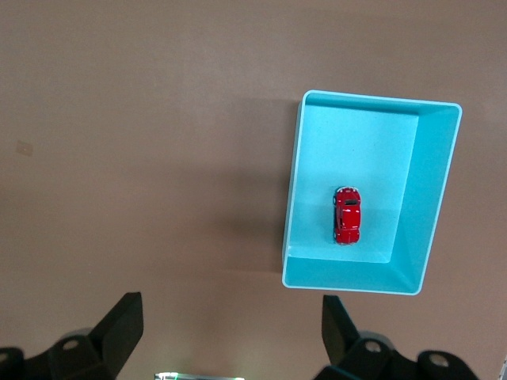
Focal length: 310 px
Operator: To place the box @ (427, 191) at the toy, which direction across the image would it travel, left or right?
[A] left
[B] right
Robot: A
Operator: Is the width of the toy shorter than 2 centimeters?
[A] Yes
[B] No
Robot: B
